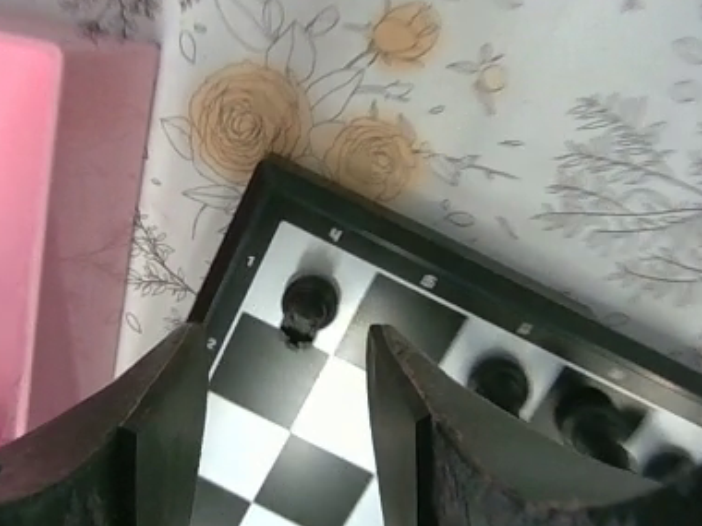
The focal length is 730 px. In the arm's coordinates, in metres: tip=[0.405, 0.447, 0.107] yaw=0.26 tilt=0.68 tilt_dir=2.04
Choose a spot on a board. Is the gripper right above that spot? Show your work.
Board: at (283, 467)
Spot straight below the gripper: (325, 265)
Error right in the image ≈ -0.015 m
Error up in the image ≈ -0.072 m
Image right, in the arm's axes = (cos(yaw), sin(yaw)) = (cos(0.26), sin(0.26)) = (0.966, 0.257)
Image up, in the arm's axes = (-sin(yaw), cos(yaw)) = (-0.257, 0.966)
Move = error right × image right + error up × image up = -0.015 × (0.966, 0.257) + (-0.072) × (-0.257, 0.966) = (0.004, -0.073) m
Target = tip + move = (0.405, 0.447) + (0.004, -0.073) = (0.409, 0.374) m
Length of the move = √(0.004² + (-0.073)²) = 0.073 m
Lined up (within 0.02 m)? 0.073 ≥ 0.02, so no
